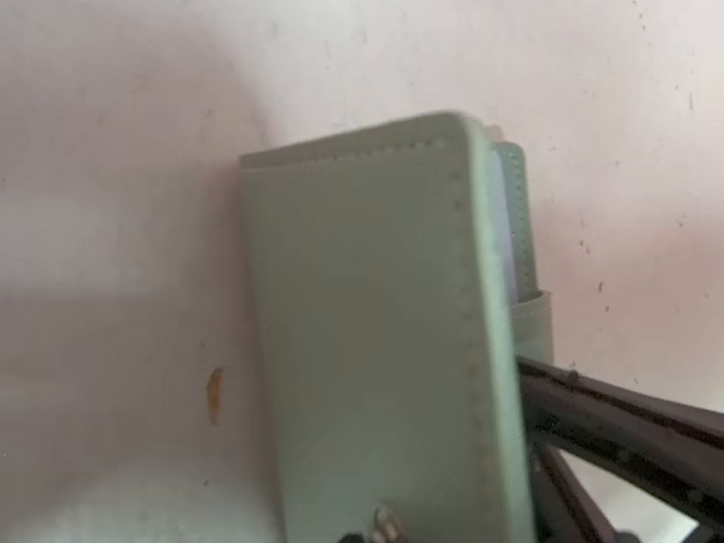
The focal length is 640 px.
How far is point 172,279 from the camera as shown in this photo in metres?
0.128

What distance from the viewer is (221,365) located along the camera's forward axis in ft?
0.441

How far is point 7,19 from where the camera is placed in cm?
10.9

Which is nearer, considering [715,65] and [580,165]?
[580,165]

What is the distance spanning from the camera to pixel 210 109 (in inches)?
5.08

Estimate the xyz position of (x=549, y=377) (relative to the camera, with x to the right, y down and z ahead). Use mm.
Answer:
(42, 22, 140)

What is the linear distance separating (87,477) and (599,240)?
0.172 metres

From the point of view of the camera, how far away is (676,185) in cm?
26.4

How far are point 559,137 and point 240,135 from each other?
4.53 inches

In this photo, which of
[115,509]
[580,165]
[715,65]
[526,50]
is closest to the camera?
[115,509]

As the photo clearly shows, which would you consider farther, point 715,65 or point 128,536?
point 715,65

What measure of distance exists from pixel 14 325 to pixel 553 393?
97mm

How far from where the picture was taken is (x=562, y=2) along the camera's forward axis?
20.2 cm

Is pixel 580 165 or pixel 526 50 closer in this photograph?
pixel 526 50

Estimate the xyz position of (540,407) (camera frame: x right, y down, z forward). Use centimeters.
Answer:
(3.9, 2.7, 13.7)

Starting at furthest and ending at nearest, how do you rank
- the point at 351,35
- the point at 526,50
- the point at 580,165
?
the point at 580,165 → the point at 526,50 → the point at 351,35

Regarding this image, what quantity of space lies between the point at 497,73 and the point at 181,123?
3.77 inches

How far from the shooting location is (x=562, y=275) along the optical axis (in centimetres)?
20.8

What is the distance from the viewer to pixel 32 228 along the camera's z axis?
0.113m

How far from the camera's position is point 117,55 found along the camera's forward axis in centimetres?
11.9

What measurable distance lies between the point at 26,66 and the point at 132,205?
0.026 metres

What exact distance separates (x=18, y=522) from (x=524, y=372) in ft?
0.304

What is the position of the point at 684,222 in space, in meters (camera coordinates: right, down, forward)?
(0.148, -0.021, 0.271)
